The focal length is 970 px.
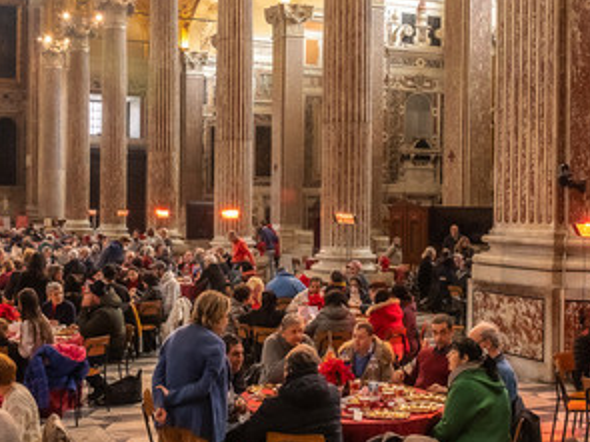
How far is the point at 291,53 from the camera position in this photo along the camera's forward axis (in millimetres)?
26132

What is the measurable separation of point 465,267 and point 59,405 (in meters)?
9.07

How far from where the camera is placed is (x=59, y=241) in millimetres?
21027

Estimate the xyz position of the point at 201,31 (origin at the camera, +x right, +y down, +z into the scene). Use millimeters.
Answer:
(-3322, -6700, 33852)

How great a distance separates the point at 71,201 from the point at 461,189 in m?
13.7

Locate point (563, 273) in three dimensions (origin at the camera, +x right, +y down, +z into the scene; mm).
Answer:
(2358, 456, 8615)

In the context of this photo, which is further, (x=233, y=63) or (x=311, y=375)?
(x=233, y=63)

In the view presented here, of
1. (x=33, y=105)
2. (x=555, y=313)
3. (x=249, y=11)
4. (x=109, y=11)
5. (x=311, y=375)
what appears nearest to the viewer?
(x=311, y=375)

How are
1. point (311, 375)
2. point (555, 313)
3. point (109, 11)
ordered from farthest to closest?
point (109, 11) > point (555, 313) > point (311, 375)

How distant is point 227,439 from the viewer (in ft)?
16.9

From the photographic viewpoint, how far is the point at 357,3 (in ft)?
46.5

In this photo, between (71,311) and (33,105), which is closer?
(71,311)

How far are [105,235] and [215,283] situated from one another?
14.0 meters

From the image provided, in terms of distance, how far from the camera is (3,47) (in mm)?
35241

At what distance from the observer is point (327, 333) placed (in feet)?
25.8

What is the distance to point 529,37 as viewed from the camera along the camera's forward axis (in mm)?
9107

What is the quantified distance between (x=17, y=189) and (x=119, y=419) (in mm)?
28647

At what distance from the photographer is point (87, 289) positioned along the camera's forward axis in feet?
31.1

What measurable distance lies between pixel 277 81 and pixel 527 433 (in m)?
20.8

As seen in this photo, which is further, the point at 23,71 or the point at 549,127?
the point at 23,71

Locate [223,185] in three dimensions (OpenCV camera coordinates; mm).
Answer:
(-1388, -695, 18502)

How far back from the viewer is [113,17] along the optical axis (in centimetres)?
2565

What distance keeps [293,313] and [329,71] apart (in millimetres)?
7803
